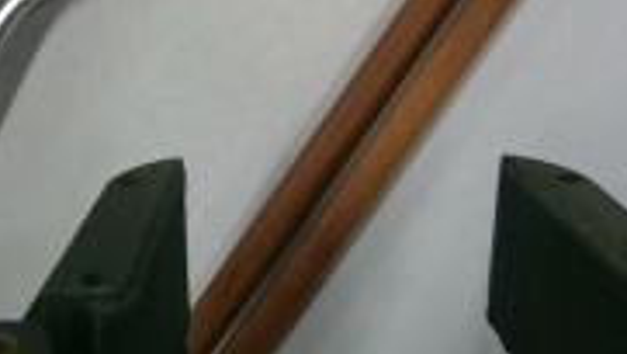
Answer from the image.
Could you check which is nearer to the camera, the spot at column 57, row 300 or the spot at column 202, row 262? The spot at column 57, row 300
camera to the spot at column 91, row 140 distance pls Approximately 13.8 centimeters
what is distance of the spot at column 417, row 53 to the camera Approximately 14.4 centimeters
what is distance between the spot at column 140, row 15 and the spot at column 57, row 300 Approximately 8.2 centimeters
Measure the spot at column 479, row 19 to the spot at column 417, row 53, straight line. Approximately 1.3 centimeters
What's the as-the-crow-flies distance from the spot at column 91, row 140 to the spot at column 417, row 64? Approximately 6.3 centimeters
